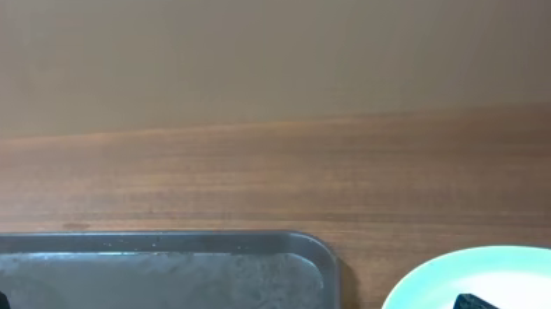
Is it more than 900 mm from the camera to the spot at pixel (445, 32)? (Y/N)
N

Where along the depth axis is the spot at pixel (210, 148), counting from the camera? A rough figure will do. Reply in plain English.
About 572 mm from the camera.

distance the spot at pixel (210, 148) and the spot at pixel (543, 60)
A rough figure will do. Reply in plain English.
Approximately 396 mm.

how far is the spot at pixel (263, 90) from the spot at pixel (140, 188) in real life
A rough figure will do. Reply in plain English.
The distance is about 206 mm.

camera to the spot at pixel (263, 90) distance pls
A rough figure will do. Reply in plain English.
It's about 599 mm away.

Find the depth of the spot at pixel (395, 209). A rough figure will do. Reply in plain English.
I'd say 419 mm.

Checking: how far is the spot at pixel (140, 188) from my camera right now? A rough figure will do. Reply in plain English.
I'd estimate 507 mm.

